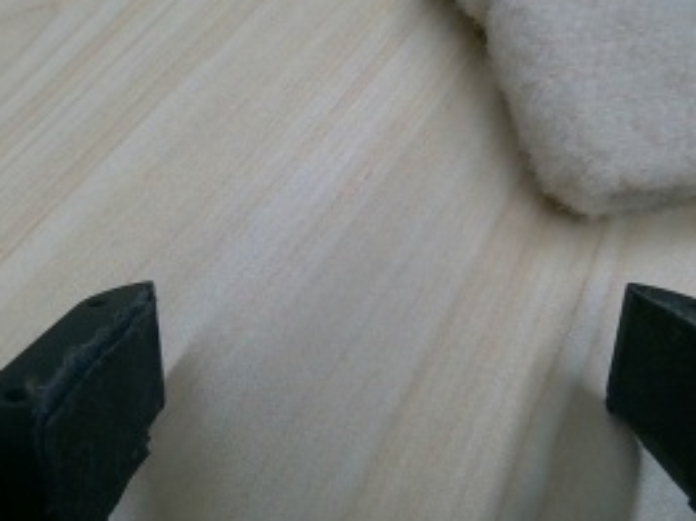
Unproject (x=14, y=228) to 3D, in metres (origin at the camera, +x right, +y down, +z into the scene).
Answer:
(-0.071, -0.007, 0.119)

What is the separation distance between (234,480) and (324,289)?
3.9 cm

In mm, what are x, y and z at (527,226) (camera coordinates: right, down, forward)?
(38, -7, 123)

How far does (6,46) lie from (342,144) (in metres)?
0.093

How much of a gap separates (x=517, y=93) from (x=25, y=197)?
0.109 meters

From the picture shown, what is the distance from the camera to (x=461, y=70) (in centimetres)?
14.6

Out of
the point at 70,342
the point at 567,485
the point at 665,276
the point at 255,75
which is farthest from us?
the point at 255,75

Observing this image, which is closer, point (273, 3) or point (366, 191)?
point (366, 191)

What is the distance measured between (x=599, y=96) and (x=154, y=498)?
11.1 cm

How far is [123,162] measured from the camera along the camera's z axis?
128mm

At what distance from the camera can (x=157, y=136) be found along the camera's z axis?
13.2 cm

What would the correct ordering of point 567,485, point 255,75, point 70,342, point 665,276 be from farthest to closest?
point 255,75 → point 665,276 → point 567,485 → point 70,342

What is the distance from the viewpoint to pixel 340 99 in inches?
5.52

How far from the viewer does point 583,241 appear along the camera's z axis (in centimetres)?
12.1

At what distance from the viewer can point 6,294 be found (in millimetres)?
111

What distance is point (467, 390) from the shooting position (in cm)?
10.4

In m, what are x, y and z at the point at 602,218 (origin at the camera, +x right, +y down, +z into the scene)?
(0.054, -0.009, 0.124)

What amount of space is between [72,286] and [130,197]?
23 mm

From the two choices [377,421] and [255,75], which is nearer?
[377,421]

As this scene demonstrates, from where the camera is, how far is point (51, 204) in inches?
4.80

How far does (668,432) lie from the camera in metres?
0.080
